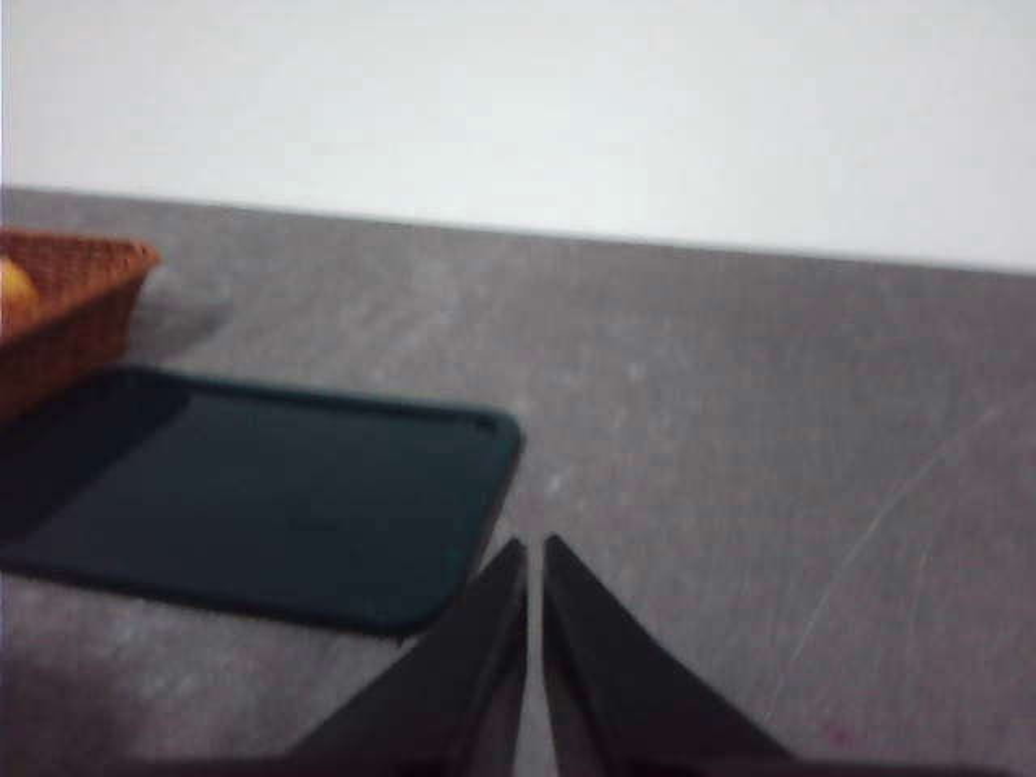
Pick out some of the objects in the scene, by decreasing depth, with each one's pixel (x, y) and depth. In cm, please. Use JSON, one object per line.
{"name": "brown woven basket", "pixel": [88, 288], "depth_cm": 41.5}
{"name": "yellow fruit", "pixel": [16, 288], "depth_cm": 40.9}
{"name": "dark green tray", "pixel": [363, 513], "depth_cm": 33.8}

